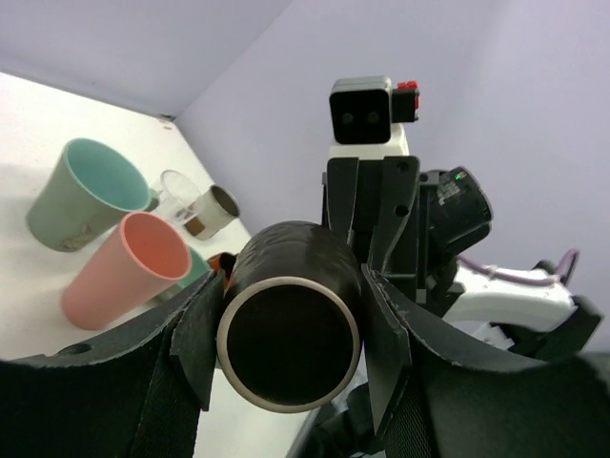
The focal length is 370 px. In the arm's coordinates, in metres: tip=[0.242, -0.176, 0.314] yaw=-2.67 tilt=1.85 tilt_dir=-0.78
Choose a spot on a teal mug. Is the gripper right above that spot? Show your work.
Teal mug: at (81, 212)
Where the gripper would land: (290, 293)
Error right in the picture ≈ -0.112 m
Error up in the picture ≈ 0.248 m
Picture right, in the arm's axes = (cos(yaw), sin(yaw)) = (cos(-2.67), sin(-2.67)) = (-0.891, -0.454)
Picture up, in the arm's axes = (-sin(yaw), cos(yaw)) = (0.454, -0.891)
Move = error right × picture right + error up × picture up = -0.112 × (-0.891, -0.454) + 0.248 × (0.454, -0.891) = (0.212, -0.170) m
Goal = tip + move = (0.242, -0.176) + (0.212, -0.170) = (0.454, -0.346) m
Length of the move = √(0.212² + (-0.170)²) = 0.272 m
Lined up (within 0.02 m)? 0.272 ≥ 0.02, so no
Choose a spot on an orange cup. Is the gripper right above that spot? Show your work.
Orange cup: at (119, 283)
Where the gripper would land: (290, 293)
Error right in the picture ≈ -0.034 m
Error up in the picture ≈ 0.188 m
Picture right, in the arm's axes = (cos(yaw), sin(yaw)) = (cos(-2.67), sin(-2.67)) = (-0.891, -0.454)
Picture up, in the arm's axes = (-sin(yaw), cos(yaw)) = (0.454, -0.891)
Move = error right × picture right + error up × picture up = -0.034 × (-0.891, -0.454) + 0.188 × (0.454, -0.891) = (0.116, -0.152) m
Goal = tip + move = (0.242, -0.176) + (0.116, -0.152) = (0.358, -0.328) m
Length of the move = √(0.116² + (-0.152)²) = 0.191 m
Lined up (within 0.02 m)? 0.191 ≥ 0.02, so no
